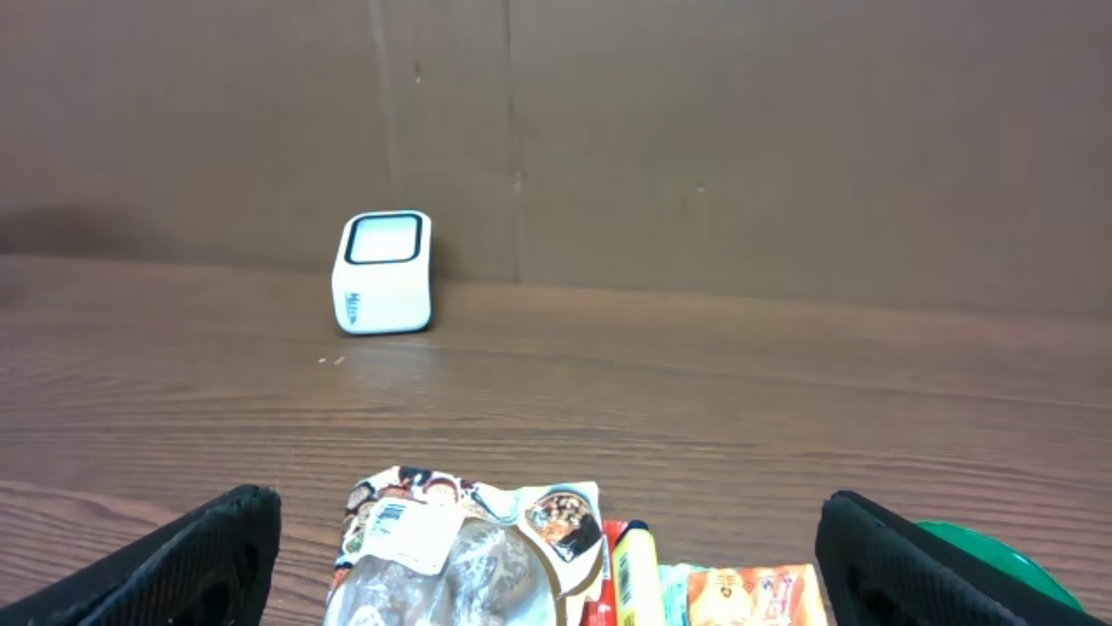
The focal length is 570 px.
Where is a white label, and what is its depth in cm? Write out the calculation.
Position in the image: (410, 531)
Endpoints: (402, 564), (421, 502)
Apparent size = √((421 − 402)² + (564 − 502)²) = 65 px
Physical size ≈ 3.4 cm
Distance = focal length × physical size ÷ apparent size = 570 × 3.4 ÷ 65 = 29.8 cm
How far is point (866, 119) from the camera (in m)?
0.514
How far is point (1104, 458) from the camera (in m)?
0.369
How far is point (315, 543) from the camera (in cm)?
31.8
